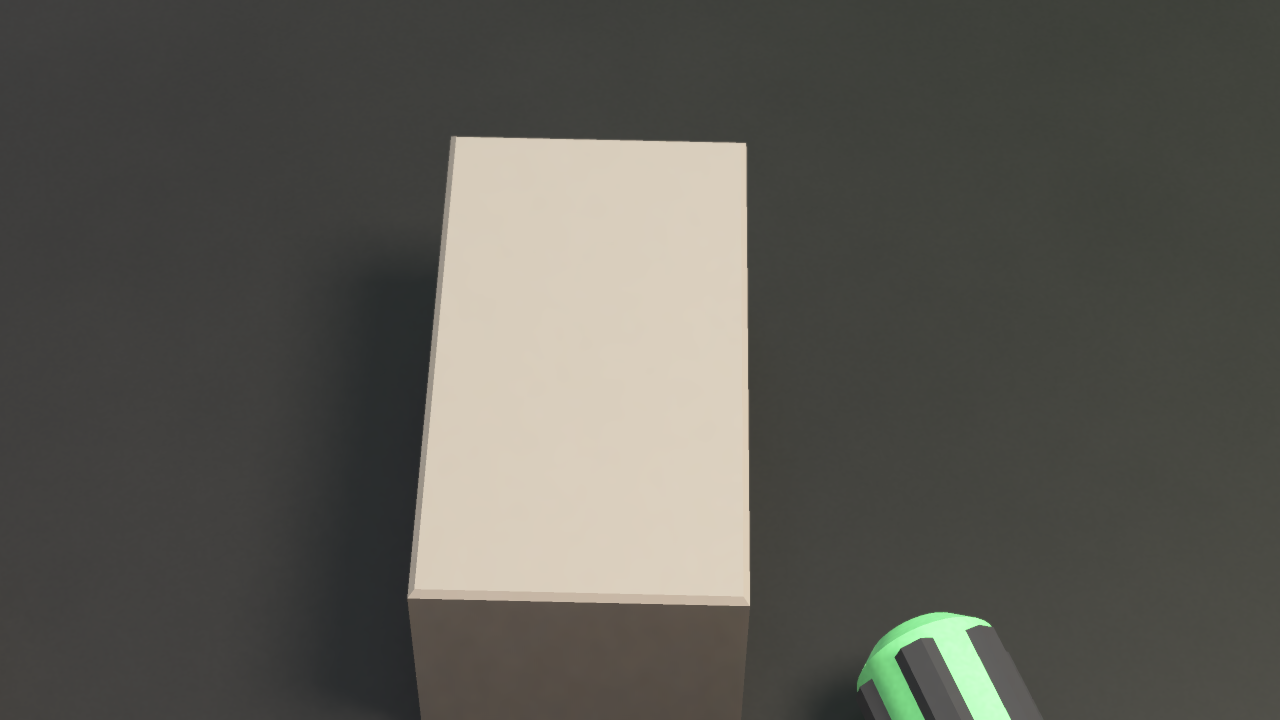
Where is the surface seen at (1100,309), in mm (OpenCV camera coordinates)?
(66, -7, 358)

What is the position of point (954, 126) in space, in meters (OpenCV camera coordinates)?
(0.048, -0.036, 0.381)

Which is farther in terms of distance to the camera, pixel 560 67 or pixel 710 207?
pixel 560 67

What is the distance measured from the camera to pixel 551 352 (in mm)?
313

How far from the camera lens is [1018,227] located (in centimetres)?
36.8

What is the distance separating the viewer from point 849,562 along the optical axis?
0.330 m

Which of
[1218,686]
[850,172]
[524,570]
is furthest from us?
[850,172]

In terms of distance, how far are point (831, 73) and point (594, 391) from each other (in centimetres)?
9.9

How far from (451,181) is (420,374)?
32 mm

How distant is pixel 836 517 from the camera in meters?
0.335

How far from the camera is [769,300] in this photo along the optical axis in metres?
0.359

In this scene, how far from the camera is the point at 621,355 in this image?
31.3 centimetres

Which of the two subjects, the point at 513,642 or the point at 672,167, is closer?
the point at 513,642

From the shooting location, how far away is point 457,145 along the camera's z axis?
1.102 ft

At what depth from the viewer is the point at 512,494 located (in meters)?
0.300

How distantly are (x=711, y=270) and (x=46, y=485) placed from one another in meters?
0.095

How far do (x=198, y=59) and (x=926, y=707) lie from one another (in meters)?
0.164

